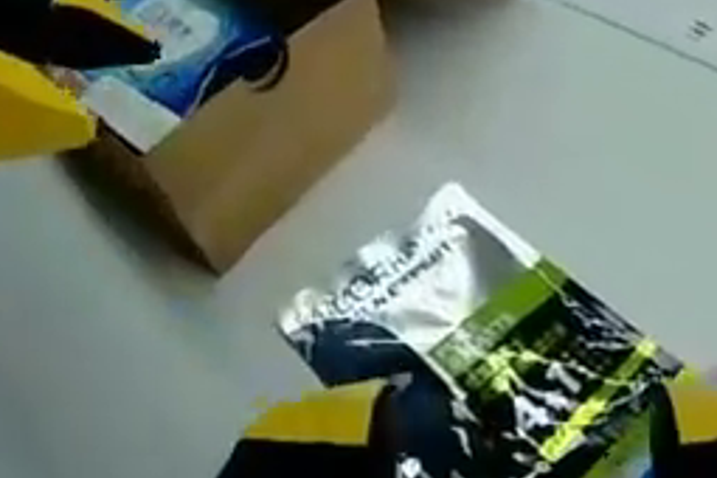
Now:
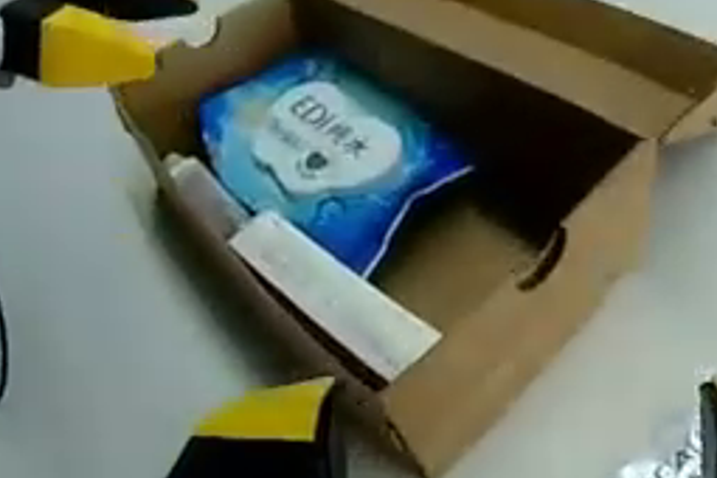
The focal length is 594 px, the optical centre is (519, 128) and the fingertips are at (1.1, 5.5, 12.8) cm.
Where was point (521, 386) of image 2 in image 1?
[294, 197]
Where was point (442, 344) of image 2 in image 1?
[186, 123]
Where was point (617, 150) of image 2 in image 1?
out of view
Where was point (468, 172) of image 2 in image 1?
[265, 41]
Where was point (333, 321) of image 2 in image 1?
[136, 135]
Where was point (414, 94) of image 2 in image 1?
out of view
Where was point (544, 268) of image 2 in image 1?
[275, 78]
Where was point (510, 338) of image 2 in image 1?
[250, 136]
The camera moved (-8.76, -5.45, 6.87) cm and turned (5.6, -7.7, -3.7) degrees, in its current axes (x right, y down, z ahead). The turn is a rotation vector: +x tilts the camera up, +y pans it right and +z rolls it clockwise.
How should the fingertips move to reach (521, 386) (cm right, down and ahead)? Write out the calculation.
Same point in image 1: (294, 197)
Lens distortion: too large to triangulate
Estimated depth ≈ 24.5 cm
Right of the camera ≈ 0.1 cm
Down from the camera ≈ 11.4 cm
From the fingertips = (right, down, depth) − fingertips = (0.1, 11.4, 24.5) − (1.1, 5.5, 12.8) = (-1.0, 5.9, 11.7) cm
Between the fingers? no
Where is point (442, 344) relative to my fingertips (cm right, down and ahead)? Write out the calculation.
Same point in image 1: (186, 123)
Lens distortion: too large to triangulate
Estimated depth ≈ 17.4 cm
Right of the camera ≈ -2.4 cm
Down from the camera ≈ 6.7 cm
From the fingertips = (right, down, depth) − fingertips = (-2.4, 6.7, 17.4) − (1.1, 5.5, 12.8) = (-3.5, 1.2, 4.6) cm
Between the fingers? no
